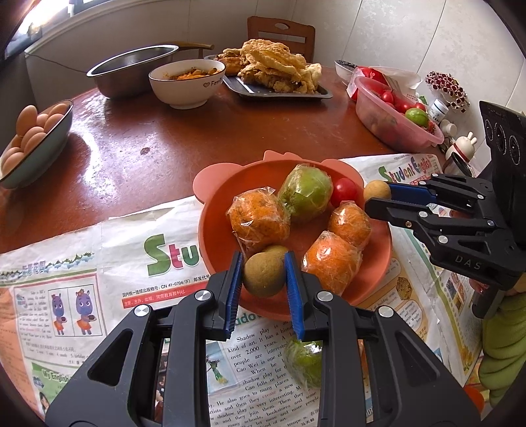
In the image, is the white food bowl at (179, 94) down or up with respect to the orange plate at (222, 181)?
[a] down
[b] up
b
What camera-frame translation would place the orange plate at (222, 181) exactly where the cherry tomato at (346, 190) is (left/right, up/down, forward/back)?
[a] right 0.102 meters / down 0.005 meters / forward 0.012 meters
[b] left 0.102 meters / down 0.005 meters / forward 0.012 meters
a
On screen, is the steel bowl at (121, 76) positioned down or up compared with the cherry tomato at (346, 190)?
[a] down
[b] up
b
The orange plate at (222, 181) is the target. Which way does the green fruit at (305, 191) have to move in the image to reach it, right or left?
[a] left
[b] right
a
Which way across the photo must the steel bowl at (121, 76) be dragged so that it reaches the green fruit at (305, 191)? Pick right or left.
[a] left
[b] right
b
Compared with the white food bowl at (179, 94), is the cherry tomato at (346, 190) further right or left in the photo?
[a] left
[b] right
b
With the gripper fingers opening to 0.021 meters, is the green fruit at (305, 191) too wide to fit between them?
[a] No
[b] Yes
b
